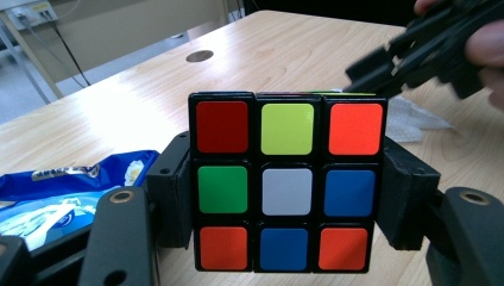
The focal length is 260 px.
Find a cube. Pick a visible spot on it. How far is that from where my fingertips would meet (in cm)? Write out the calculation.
Where the fingertips would meet: at (273, 160), depth: about 11.4 cm
Cube: at (287, 181), depth: about 8.1 cm
Forward = object depth - fingertip depth = 8.1 - 11.4 = -3.3 cm
Right of the fingertips: about 0.1 cm
Down from the fingertips: about 0.5 cm
Total distance = sqrt(forward^2 + right^2 + down^2) = sqrt((-3.3)^2 + 0.1^2 + 0.5^2) = 3.3 cm
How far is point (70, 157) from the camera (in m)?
0.28
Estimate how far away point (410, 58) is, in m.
0.18
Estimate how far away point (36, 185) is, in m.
0.22
